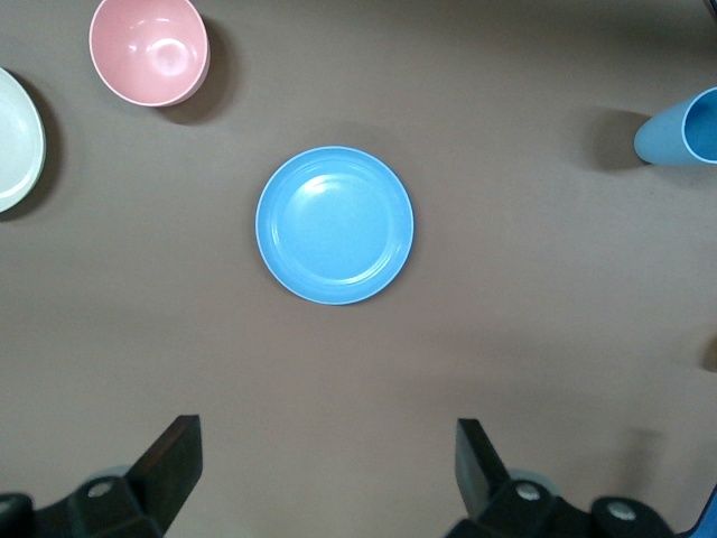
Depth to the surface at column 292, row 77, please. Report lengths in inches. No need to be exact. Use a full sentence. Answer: The surface at column 292, row 77 is at a depth of 21 in.
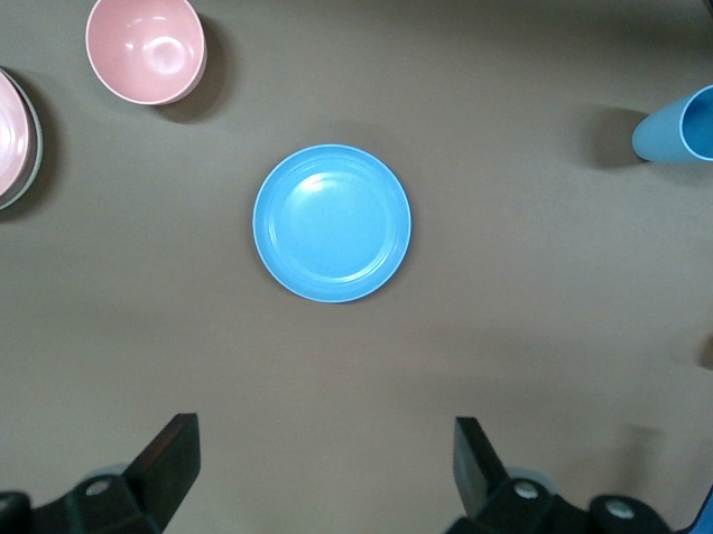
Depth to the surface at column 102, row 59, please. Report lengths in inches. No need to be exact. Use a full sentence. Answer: The surface at column 102, row 59 is at a depth of 20 in.
